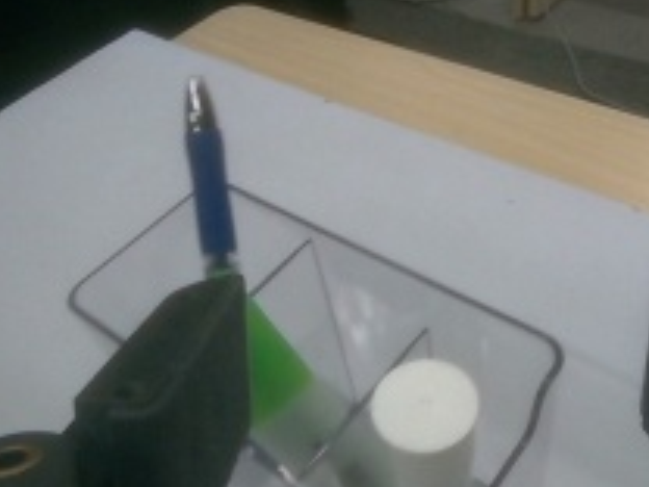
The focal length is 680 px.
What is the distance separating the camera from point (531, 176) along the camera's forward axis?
1.143ft

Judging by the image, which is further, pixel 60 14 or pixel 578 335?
pixel 60 14

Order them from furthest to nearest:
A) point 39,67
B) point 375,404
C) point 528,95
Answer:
point 39,67 > point 528,95 > point 375,404

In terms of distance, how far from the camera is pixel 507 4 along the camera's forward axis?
1.789m

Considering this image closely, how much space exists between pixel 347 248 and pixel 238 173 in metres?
0.208

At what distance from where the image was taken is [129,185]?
0.402 meters

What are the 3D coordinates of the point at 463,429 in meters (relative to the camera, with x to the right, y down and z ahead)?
(0.034, 0.045, 0.159)

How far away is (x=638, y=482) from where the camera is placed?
228 mm

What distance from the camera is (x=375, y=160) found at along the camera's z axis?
37.9cm

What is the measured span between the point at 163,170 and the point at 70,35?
24.94 inches

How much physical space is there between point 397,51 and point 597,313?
280mm

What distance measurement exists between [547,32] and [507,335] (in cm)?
167.8

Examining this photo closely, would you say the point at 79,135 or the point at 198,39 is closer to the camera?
the point at 79,135

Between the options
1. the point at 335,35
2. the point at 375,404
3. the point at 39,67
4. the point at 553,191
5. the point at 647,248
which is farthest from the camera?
the point at 39,67

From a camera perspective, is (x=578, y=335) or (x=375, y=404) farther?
(x=578, y=335)

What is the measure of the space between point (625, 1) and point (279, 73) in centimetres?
155.3

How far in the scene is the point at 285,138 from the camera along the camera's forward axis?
1.341 ft

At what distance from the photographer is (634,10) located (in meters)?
1.683

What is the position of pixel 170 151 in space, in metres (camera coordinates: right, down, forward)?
(-0.091, -0.055, 0.419)

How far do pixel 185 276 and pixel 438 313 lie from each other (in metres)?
0.084

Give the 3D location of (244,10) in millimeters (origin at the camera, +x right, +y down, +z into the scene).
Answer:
(-64, -191, 577)

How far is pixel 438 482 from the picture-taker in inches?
6.53

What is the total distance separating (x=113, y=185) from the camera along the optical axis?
1.327 feet
